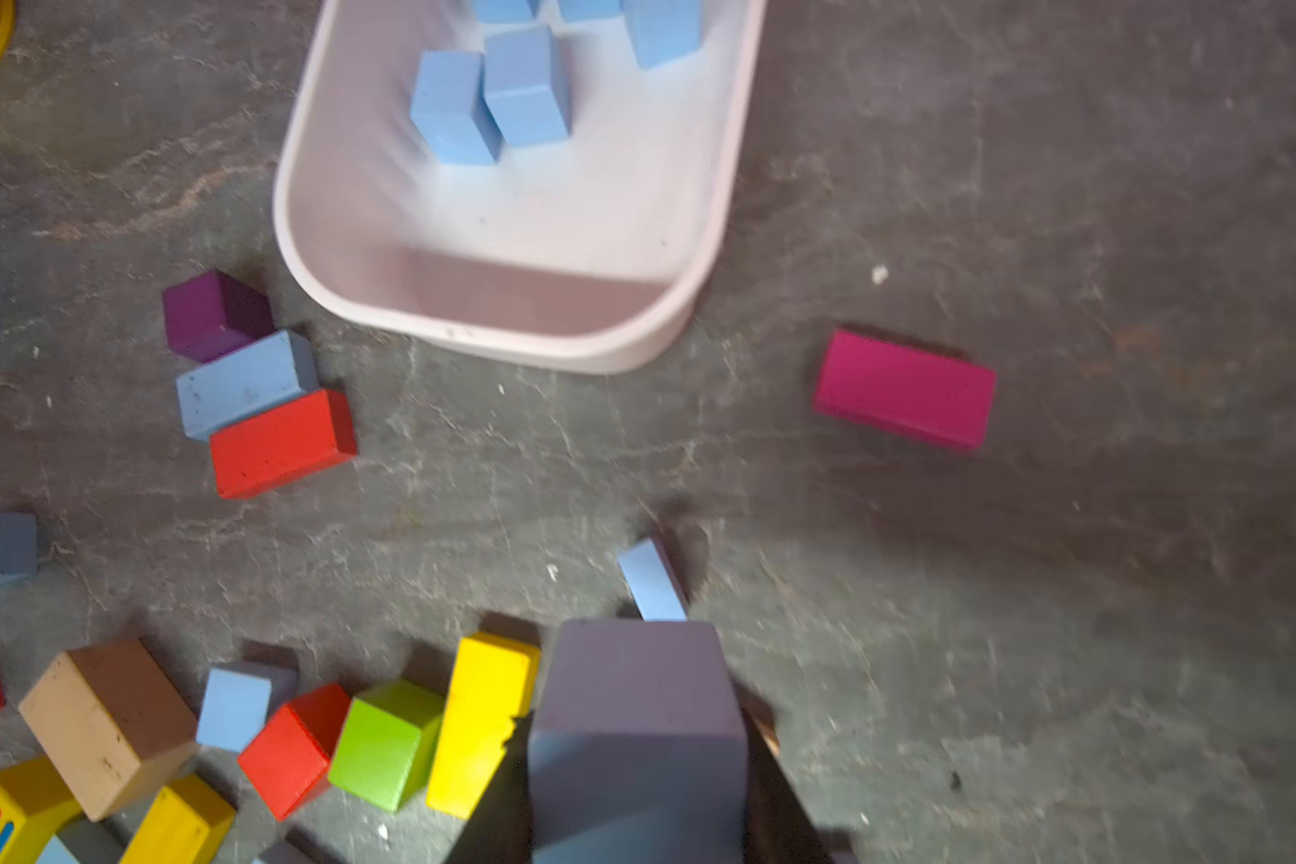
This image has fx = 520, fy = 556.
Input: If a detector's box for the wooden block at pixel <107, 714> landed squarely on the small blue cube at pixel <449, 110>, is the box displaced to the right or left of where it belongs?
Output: right
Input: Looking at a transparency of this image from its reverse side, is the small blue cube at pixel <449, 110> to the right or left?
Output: right
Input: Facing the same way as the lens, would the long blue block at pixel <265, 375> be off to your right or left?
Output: left
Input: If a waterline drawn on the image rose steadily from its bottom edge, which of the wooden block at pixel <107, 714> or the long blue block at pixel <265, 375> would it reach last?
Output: the long blue block
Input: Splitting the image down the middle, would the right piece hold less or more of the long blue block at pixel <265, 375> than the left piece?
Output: less
